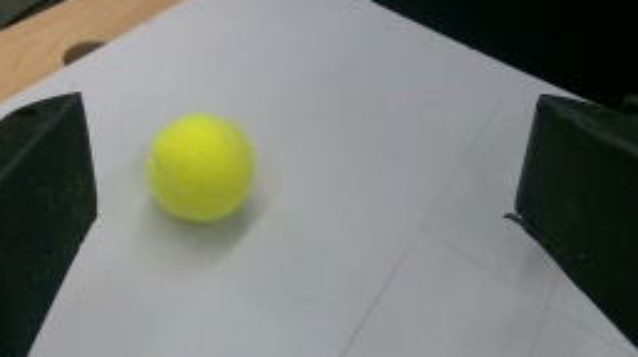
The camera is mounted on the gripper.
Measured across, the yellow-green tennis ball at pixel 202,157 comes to 6 centimeters.
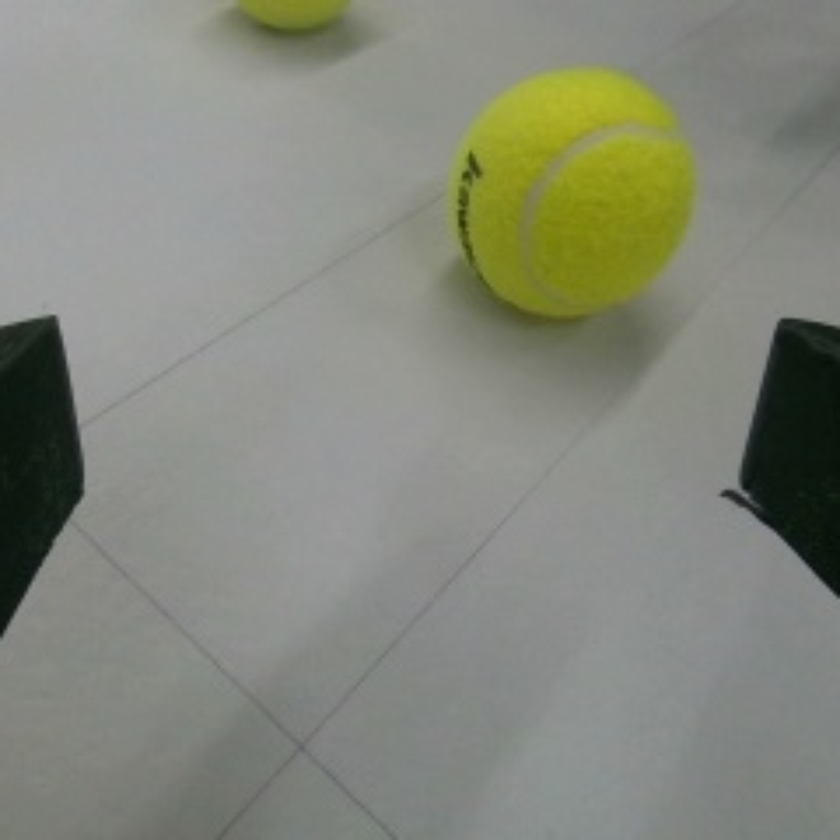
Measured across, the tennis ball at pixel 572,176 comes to 6 centimeters.
